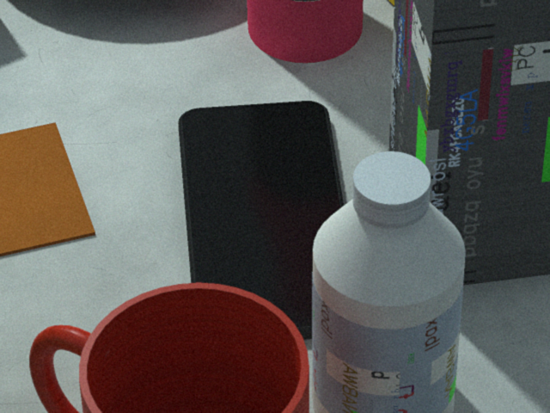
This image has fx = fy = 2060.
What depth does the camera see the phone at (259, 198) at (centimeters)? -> approx. 97.2 centimetres
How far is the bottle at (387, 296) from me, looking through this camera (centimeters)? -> approx. 80.6 centimetres
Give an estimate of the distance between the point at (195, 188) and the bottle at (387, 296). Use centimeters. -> approx. 19.5 centimetres
